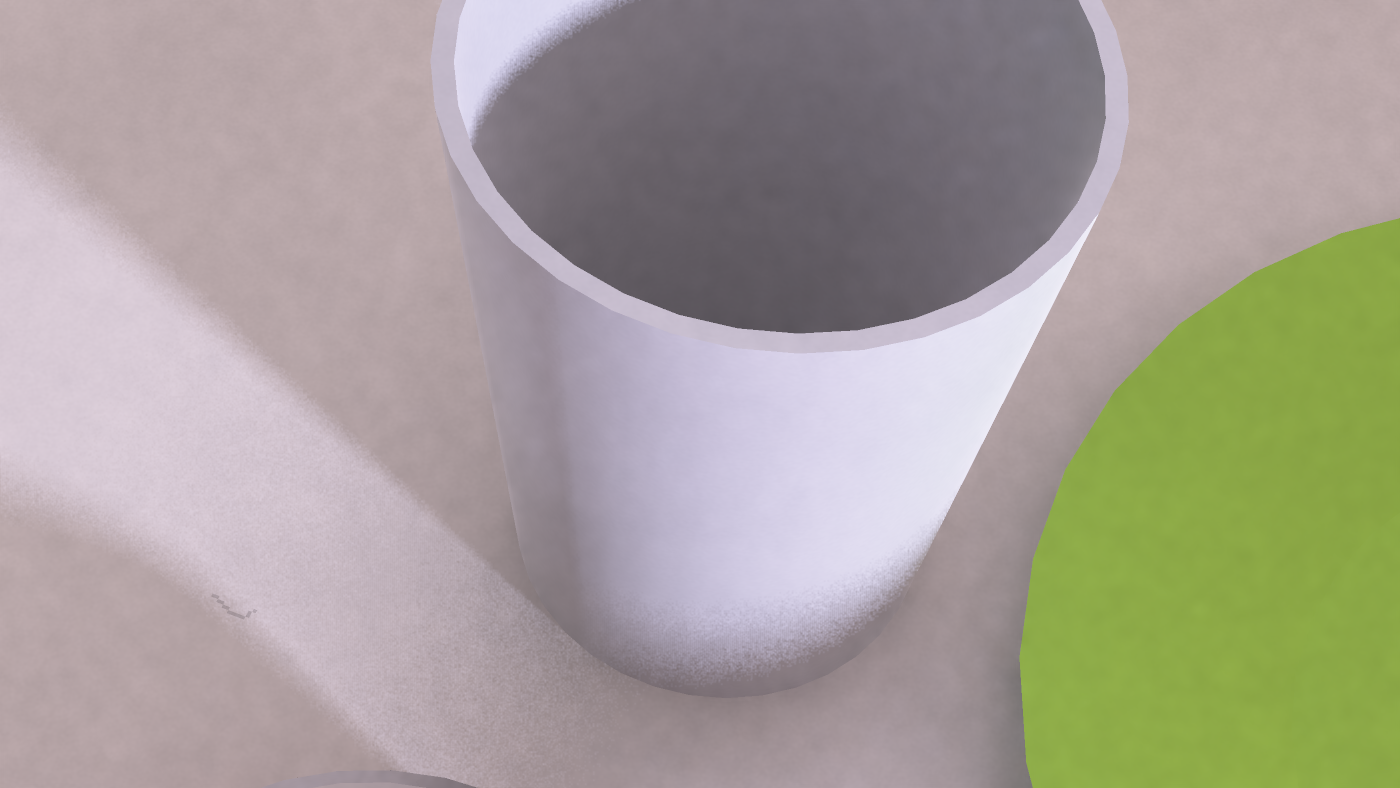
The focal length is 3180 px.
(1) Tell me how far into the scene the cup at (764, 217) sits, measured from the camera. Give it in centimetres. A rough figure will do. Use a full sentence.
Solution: From where the picture was taken, the cup at (764, 217) is about 49 cm away.
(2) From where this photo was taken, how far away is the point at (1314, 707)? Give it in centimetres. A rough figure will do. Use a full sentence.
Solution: From the viewpoint of this photo, the point at (1314, 707) is 48 cm away.
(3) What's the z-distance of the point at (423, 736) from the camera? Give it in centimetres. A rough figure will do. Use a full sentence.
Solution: In this image, the depth of the point at (423, 736) is roughly 48 cm.
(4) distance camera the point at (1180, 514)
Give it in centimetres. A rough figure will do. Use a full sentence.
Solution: Looking through the camera, the point at (1180, 514) is about 49 cm away.
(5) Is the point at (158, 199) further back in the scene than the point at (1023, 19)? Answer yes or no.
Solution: Yes
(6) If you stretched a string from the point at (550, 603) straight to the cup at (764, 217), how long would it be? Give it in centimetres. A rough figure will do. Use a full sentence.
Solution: The distance from the point at (550, 603) to the cup at (764, 217) is 7 cm.
